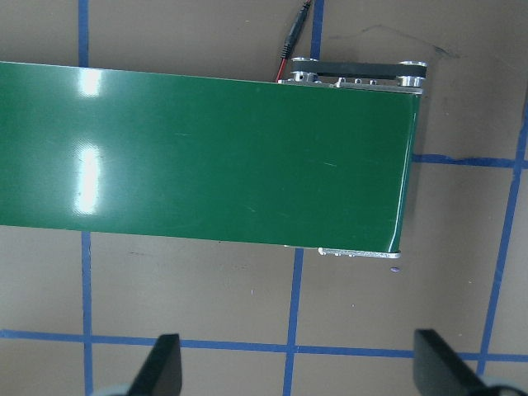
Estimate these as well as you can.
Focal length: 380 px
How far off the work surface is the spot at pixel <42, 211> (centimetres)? approximately 6.9 centimeters
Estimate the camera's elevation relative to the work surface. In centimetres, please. approximately 42.1 centimeters
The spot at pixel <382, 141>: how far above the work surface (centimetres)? approximately 6.8 centimeters
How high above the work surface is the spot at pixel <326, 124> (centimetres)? approximately 6.9 centimeters
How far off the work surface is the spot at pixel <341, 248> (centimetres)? approximately 7.1 centimeters
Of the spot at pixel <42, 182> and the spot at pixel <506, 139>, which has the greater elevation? the spot at pixel <42, 182>
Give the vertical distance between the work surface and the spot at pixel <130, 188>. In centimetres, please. approximately 6.8 centimeters
